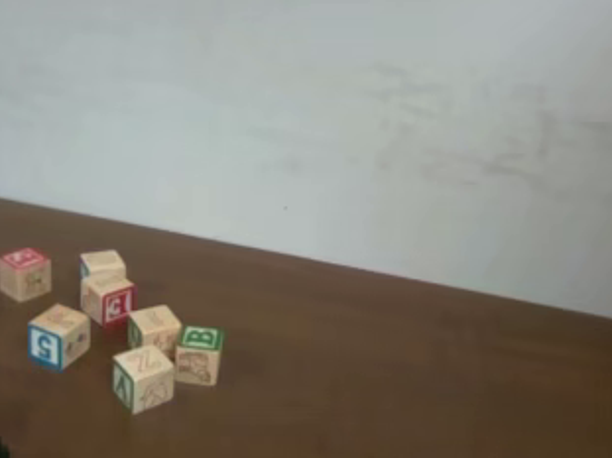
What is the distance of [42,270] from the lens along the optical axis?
52.8cm

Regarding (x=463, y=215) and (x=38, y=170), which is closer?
(x=463, y=215)

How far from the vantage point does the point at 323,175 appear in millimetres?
632

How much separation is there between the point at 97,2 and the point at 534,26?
0.397m

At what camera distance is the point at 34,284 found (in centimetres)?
52.7

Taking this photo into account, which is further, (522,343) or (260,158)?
(260,158)

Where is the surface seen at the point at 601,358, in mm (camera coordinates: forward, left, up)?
(578, -268, -118)

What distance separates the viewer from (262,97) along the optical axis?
60.9 cm

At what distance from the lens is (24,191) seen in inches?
26.98

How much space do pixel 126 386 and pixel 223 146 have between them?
0.283 metres

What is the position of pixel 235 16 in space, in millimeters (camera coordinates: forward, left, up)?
(581, 65, 194)

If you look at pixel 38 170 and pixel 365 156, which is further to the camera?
pixel 38 170

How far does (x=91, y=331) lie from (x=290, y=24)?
0.317 metres

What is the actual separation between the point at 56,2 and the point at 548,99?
1.527 ft

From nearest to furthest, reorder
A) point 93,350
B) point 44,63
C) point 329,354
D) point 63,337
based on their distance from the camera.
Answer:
1. point 63,337
2. point 93,350
3. point 329,354
4. point 44,63

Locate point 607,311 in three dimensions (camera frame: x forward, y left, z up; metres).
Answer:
(0.651, -0.308, -0.084)

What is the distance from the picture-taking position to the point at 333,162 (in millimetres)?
625

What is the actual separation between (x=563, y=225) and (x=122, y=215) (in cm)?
45.0

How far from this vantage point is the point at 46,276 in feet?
1.750

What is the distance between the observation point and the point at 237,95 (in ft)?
2.005

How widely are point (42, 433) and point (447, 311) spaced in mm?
374

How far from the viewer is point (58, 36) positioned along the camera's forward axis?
0.611 metres

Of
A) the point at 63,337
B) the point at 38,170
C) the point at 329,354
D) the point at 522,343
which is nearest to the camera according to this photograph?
the point at 63,337
